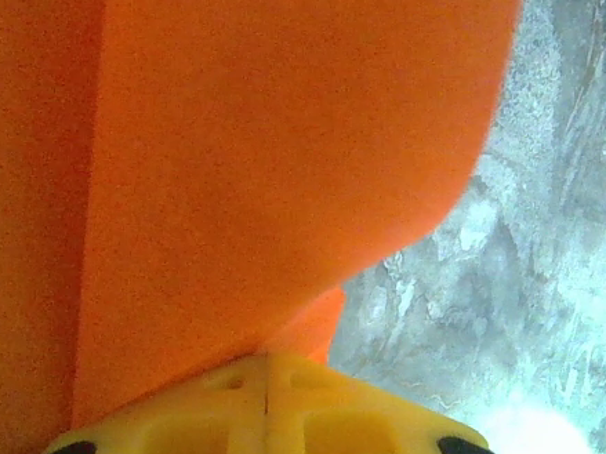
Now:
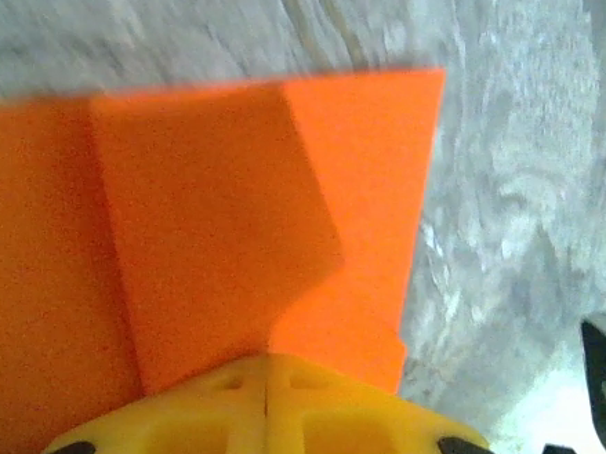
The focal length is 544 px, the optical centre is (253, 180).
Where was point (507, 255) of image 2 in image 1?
[466, 247]
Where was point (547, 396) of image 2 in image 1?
[510, 411]
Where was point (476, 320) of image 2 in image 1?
[434, 317]
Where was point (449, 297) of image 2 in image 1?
[402, 286]
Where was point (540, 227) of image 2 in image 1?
[501, 219]
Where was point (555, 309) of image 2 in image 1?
[518, 315]
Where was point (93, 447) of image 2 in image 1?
on the gripper
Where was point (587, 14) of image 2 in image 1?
out of view
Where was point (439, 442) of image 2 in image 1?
on the gripper
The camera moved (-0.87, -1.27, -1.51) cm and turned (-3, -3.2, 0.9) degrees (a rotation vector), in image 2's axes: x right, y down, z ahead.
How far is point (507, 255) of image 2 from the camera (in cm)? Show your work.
Same point in image 1: (466, 247)
Lens distortion: small
Corrected for the turn = (466, 247) rotated by (3, 3.2, -0.9) degrees = (502, 216)
Shift in y = 216 - 255 = -39 px
Pixels from centre = 216 - 180 = 36 px
Depth = (focal length * move down - pixels from centre * move ahead) / shift = (544 * (-1.27) - 36 * (-1.51)) / (-39) = (-690.88 - (-54.36)) / (-39) = -636.52 / (-39) = 16.3 cm
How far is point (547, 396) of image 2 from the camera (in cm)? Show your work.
Same point in image 1: (510, 411)
Lens distortion: small
Corrected for the turn = (510, 411) rotated by (3, 3.2, -0.9) degrees = (546, 380)
Shift in y = 380 - 396 = -16 px
Pixels from centre = 380 - 180 = 200 px
Depth = (focal length * move down - pixels from centre * move ahead) / shift = (544 * (-1.27) - 200 * (-1.51)) / (-16) = (-690.88 - (-302)) / (-16) = -388.88 / (-16) = 24.3 cm
